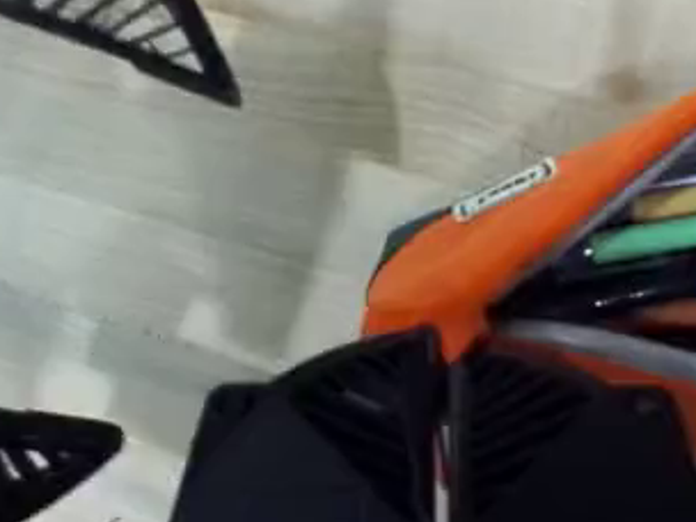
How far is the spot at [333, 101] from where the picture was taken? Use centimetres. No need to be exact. 34 cm
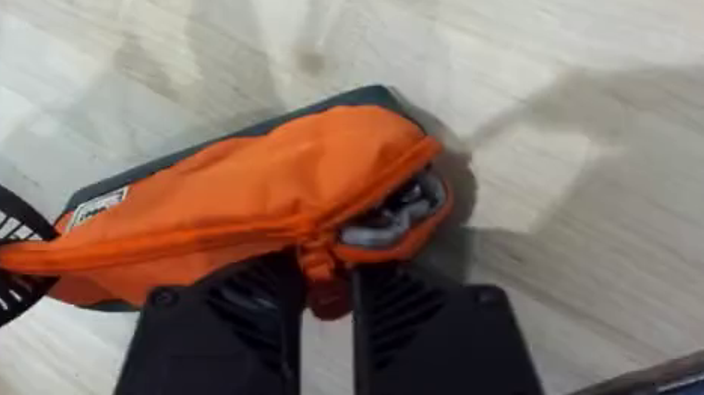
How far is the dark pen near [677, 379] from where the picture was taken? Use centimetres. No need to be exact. 23 cm
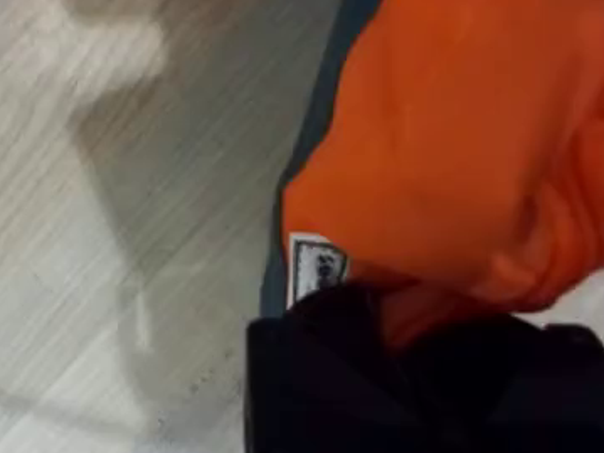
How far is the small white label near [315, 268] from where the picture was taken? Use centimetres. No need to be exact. 19 cm
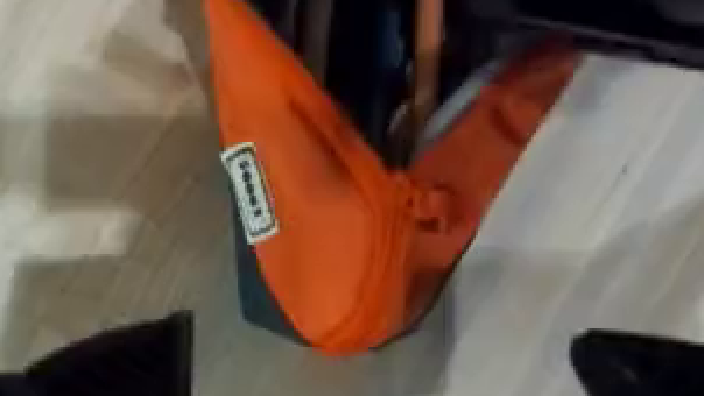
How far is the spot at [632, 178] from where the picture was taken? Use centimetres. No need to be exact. 42 cm
